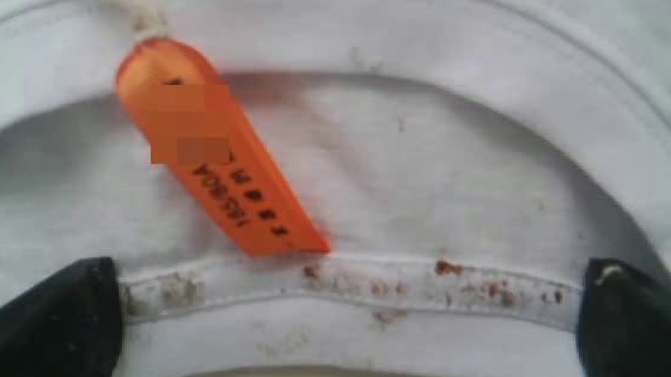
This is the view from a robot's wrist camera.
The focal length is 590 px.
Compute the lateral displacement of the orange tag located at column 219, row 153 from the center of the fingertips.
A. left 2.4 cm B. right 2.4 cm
A.

